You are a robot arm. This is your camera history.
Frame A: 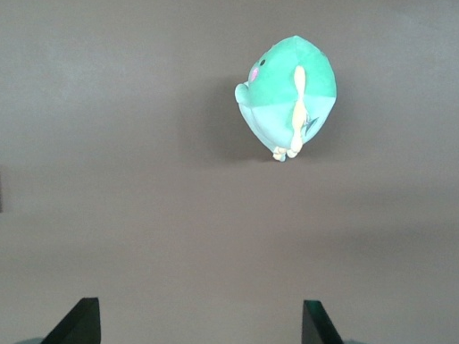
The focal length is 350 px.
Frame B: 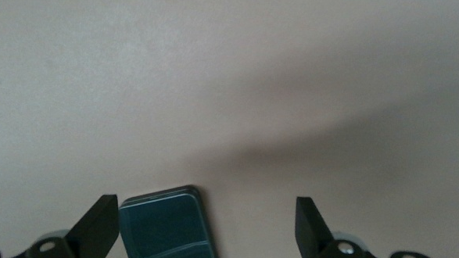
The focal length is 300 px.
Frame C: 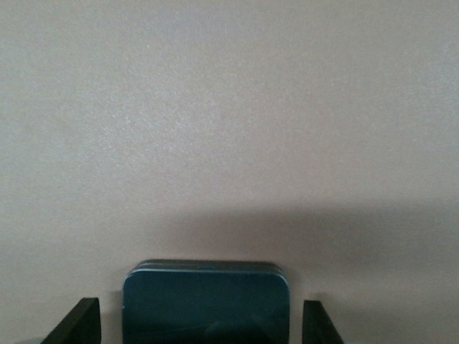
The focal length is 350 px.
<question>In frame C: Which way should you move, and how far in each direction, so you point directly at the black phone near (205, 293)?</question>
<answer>1 mm to the right / 15 mm up</answer>
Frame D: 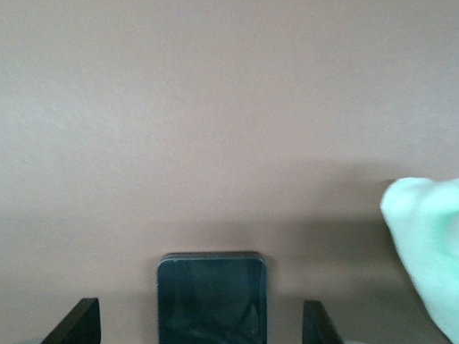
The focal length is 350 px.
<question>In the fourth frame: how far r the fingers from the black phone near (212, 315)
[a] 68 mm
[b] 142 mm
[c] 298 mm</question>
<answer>[a]</answer>
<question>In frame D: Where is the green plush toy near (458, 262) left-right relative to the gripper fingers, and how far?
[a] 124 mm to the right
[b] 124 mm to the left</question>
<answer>[a]</answer>
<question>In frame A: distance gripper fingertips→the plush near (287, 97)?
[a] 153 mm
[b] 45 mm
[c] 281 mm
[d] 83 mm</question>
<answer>[c]</answer>
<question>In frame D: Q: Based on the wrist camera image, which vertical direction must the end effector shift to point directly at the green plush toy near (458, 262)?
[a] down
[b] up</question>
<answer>[b]</answer>
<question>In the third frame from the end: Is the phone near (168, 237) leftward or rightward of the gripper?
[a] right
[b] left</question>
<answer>[b]</answer>
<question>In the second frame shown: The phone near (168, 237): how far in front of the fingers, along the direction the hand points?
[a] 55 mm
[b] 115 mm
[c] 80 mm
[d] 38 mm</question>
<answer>[c]</answer>
